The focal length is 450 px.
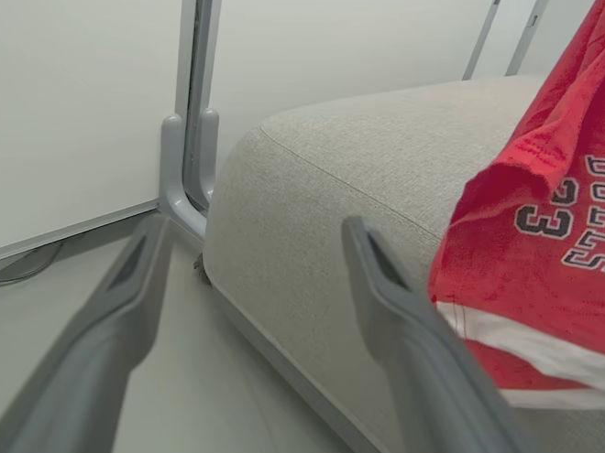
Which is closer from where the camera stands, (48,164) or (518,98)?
(48,164)

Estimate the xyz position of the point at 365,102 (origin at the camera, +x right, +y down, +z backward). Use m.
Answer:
(0.083, -0.165, -0.593)

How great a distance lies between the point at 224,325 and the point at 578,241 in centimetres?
54.6

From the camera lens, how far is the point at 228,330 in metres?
0.690

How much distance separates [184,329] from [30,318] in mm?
223

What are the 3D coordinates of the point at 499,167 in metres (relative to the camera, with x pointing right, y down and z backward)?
(0.102, -0.031, -0.238)

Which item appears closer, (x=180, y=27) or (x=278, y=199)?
(x=278, y=199)

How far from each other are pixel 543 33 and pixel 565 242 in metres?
1.447

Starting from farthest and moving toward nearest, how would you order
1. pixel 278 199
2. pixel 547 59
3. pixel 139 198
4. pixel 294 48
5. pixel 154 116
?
pixel 547 59 > pixel 294 48 > pixel 139 198 > pixel 154 116 > pixel 278 199

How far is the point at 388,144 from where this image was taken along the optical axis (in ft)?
1.561

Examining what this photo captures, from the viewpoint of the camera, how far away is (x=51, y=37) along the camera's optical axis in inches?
20.69

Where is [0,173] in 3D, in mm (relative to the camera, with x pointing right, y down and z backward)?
(-404, -71, -566)

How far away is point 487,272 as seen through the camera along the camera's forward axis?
0.275 meters

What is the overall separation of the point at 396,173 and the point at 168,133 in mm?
455

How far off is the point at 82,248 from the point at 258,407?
428 mm

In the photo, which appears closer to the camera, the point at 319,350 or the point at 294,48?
the point at 319,350

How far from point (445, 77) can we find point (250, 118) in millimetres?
822

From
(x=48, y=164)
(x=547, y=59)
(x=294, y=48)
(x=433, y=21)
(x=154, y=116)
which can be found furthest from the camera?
(x=547, y=59)

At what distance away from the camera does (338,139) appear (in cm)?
48.2

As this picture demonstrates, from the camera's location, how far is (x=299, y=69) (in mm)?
901

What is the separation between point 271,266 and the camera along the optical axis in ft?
1.630

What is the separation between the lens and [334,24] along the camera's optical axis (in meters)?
0.901

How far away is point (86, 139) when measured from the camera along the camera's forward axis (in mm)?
635
